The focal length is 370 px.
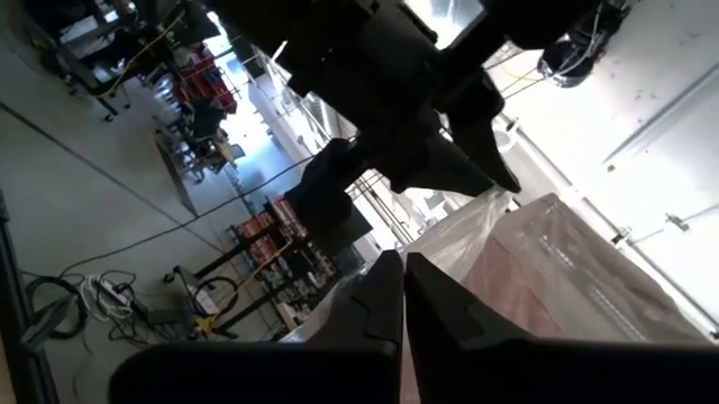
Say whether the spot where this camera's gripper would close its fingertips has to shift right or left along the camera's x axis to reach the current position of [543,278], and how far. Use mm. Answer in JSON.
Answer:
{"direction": "right", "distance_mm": 504}

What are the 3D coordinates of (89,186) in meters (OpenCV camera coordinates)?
(-1.894, -0.115, 2.502)

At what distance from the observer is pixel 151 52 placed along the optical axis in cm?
359.6

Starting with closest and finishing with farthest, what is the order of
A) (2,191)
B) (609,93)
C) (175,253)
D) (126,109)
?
(2,191) → (609,93) → (175,253) → (126,109)

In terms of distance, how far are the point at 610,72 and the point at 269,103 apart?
3.795 m

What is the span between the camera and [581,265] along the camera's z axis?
3.500 feet

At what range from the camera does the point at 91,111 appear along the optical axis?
131.15 inches

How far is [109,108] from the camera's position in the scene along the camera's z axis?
144.41 inches

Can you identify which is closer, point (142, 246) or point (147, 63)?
point (142, 246)

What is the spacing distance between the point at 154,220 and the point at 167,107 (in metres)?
2.271

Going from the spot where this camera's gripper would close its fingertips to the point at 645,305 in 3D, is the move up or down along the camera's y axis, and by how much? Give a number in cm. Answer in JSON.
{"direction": "down", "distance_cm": 26.5}

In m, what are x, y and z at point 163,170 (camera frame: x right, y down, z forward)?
(-2.311, -0.388, 4.210)

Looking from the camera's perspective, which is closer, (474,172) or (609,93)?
(474,172)

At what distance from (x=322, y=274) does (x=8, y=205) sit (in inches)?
72.93

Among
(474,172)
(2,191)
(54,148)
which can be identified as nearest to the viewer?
(474,172)

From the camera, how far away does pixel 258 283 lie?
318.4cm

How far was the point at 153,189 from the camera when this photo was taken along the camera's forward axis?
356.6 cm

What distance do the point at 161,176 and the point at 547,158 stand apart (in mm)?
3837

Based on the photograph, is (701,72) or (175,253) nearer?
(701,72)

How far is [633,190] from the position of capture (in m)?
2.342

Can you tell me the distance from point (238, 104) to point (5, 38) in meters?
2.328

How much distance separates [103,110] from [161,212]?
129.1 centimetres

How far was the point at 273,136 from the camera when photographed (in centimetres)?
481.3

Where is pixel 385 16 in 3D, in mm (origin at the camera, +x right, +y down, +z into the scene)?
(10, -83, 161)

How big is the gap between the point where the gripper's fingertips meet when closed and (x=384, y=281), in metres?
0.028

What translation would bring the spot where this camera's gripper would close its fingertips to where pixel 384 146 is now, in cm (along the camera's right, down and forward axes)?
(0.1, -4.8, 8.2)

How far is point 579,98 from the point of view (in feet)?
7.661
